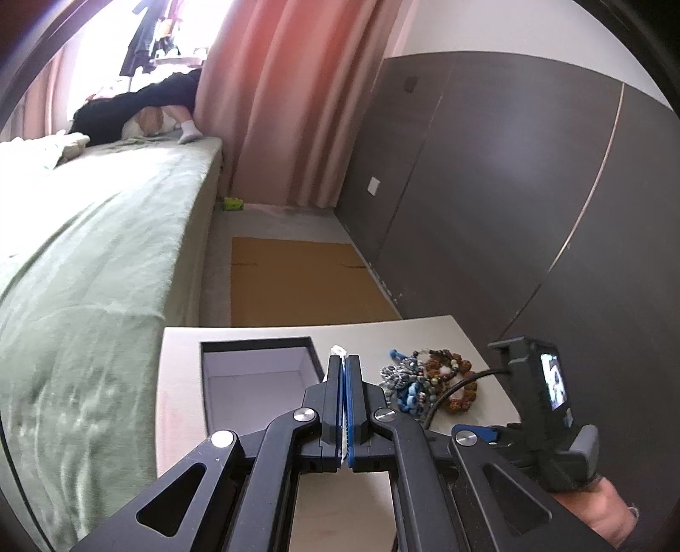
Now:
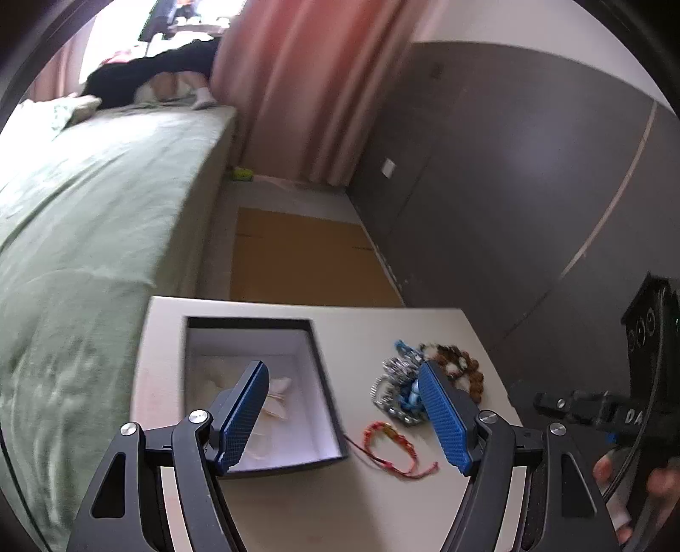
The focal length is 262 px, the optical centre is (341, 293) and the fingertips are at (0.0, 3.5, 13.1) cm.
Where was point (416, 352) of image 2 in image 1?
[410, 359]
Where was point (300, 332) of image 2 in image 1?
[302, 349]
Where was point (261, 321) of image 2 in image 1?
[267, 342]
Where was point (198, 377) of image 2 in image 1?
[214, 396]
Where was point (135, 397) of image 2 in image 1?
[157, 418]
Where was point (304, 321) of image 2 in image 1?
[306, 339]
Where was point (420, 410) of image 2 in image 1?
[417, 410]
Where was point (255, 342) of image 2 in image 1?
[263, 362]
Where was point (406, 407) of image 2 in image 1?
[404, 409]
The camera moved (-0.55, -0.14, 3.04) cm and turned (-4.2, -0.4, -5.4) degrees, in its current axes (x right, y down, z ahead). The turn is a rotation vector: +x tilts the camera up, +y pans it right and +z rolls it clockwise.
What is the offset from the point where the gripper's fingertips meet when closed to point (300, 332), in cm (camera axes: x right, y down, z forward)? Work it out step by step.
In image 1: (302, 349)
Lens distortion: small
Corrected for the turn = (302, 349) rotated by (4.2, 0.4, 5.4) degrees = (300, 325)
Parallax in y = 325 - 332 = -7 px, too small to triangulate
Estimated depth ≈ 21.6 cm
Right of the camera = (x - centre x) · depth / focal length = (300 - 341) · 21.6 / 262 = -3.4 cm
Down from the camera = (y - centre y) · depth / focal length = (332 - 293) · 21.6 / 262 = 3.2 cm
From the fingertips = (right, down, depth) - fingertips = (-3.4, 3.2, 21.6) - (0.0, 3.5, 13.1) = (-3.4, -0.3, 8.5) cm
Is that point where the fingertips would close? no
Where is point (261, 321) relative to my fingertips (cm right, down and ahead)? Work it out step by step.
In image 1: (267, 342)
Lens distortion: small
Corrected for the turn = (267, 342) rotated by (4.2, 0.4, 5.4) degrees = (266, 315)
Parallax in y = 315 - 321 = -6 px, too small to triangulate
Estimated depth ≈ 20.0 cm
Right of the camera ≈ -6.4 cm
Down from the camera ≈ 2.2 cm
From the fingertips = (right, down, depth) - fingertips = (-6.4, 2.2, 20.0) - (0.0, 3.5, 13.1) = (-6.4, -1.3, 6.9) cm
Is that point where the fingertips would close? no
